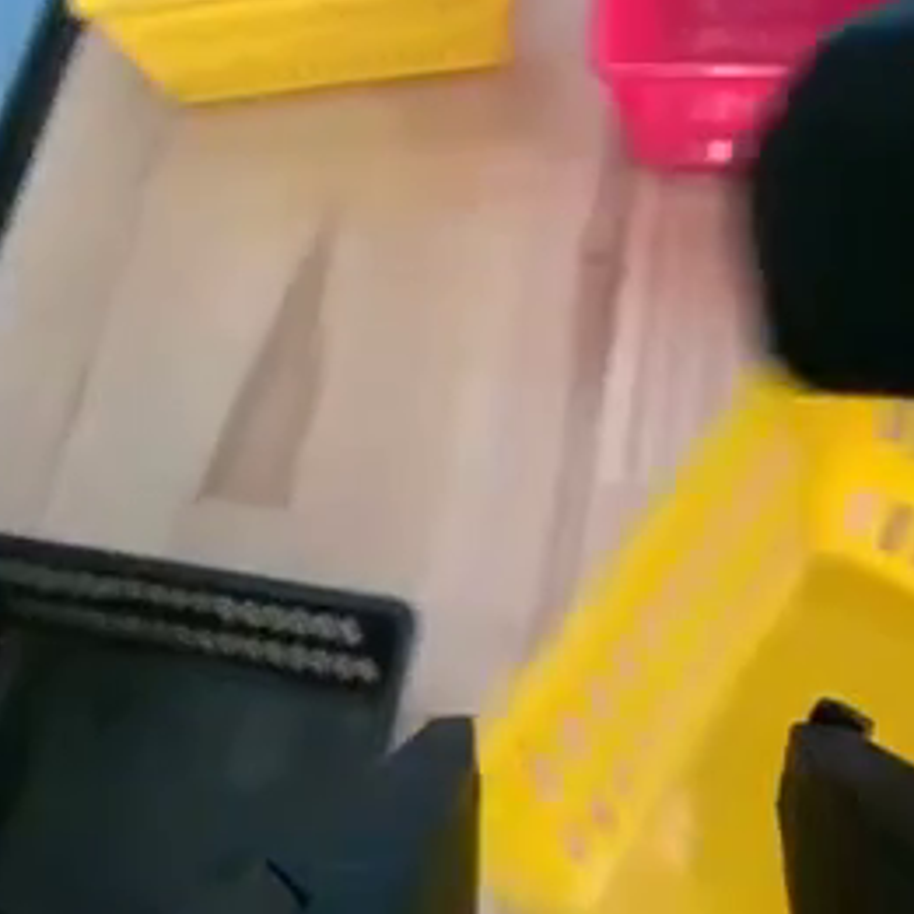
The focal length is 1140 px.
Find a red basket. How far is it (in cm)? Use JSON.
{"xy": [723, 1], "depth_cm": 40.3}
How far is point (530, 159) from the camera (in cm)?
40.0
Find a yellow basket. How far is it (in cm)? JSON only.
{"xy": [246, 15], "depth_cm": 38.5}
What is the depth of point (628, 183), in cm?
39.2
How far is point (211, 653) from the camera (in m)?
0.336
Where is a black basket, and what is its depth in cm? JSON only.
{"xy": [99, 716], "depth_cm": 34.1}
